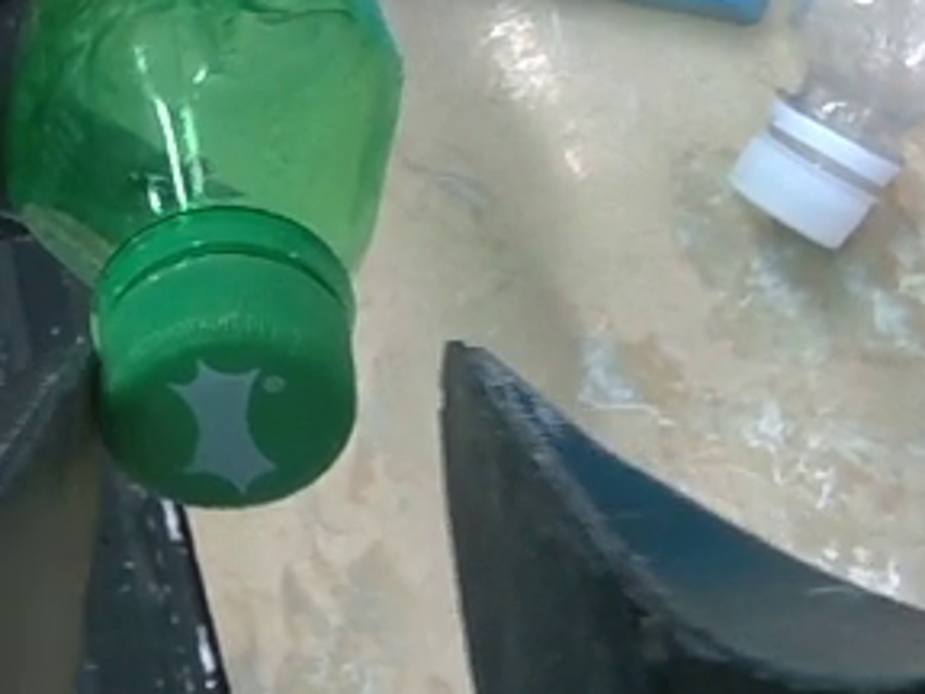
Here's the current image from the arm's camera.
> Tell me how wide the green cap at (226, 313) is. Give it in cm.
2.8 cm.
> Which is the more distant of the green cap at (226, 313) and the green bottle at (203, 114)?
The green bottle.
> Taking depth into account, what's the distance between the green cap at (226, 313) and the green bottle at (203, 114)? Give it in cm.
3.6 cm.
